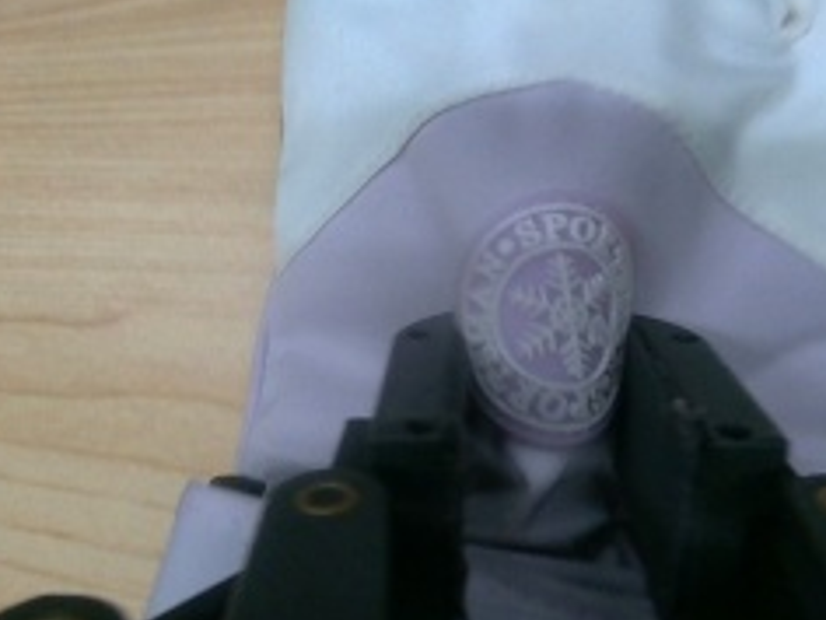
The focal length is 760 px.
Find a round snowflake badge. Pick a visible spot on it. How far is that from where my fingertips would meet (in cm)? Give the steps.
Where the fingertips would meet: pixel (528, 390), depth ≈ 11.2 cm
Round snowflake badge: pixel (547, 274), depth ≈ 9.3 cm
Forward = object depth − fingertip depth = 9.3 − 11.2 = -1.9 cm
Right of the fingertips ≈ 0.1 cm
Down from the fingertips ≈ -1.5 cm
Distance = √(forward² + right² + down²) = √((-1.9)² + 0.1² + (-1.5)²) = 2.4 cm
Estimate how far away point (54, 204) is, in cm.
16.7
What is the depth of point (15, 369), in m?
0.15
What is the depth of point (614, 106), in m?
0.10
